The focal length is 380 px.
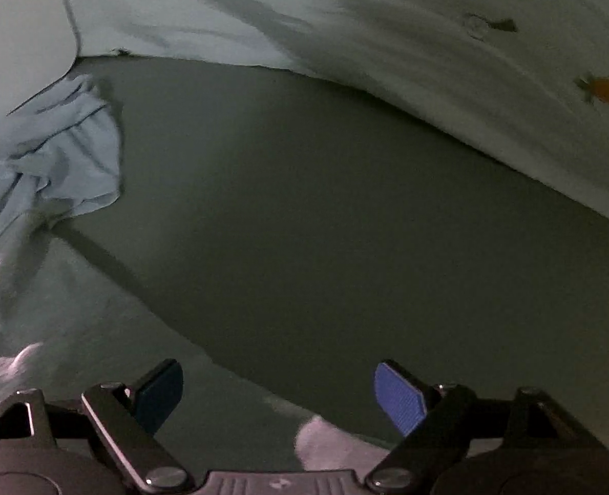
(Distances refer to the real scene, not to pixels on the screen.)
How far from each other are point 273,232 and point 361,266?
7.1 cm

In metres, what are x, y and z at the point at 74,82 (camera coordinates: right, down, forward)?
(-0.256, -0.194, 0.348)

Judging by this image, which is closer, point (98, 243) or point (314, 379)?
point (314, 379)

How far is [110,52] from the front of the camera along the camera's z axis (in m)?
0.453

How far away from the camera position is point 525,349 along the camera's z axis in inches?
9.87

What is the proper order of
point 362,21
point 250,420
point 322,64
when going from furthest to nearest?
point 322,64 → point 362,21 → point 250,420

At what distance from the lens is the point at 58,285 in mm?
242

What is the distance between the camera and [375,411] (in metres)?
0.216

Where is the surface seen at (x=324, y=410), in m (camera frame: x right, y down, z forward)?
(0.013, 0.097, 0.214)

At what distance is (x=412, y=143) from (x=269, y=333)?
256 mm

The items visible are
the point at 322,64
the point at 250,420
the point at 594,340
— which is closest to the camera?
the point at 250,420

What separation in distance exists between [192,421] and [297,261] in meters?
0.132

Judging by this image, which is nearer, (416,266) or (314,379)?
(314,379)

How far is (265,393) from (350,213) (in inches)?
6.30

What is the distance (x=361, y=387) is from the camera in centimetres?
22.5

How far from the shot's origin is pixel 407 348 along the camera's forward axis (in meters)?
0.244

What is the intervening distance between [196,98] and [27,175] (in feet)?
0.679

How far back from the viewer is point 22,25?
1.105 feet

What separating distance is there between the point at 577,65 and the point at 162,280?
0.403 m

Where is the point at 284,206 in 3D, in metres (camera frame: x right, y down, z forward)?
(-0.016, -0.033, 0.307)

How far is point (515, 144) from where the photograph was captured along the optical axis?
367 millimetres

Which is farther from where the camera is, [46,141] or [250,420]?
[46,141]

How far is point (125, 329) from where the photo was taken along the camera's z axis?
0.229 m
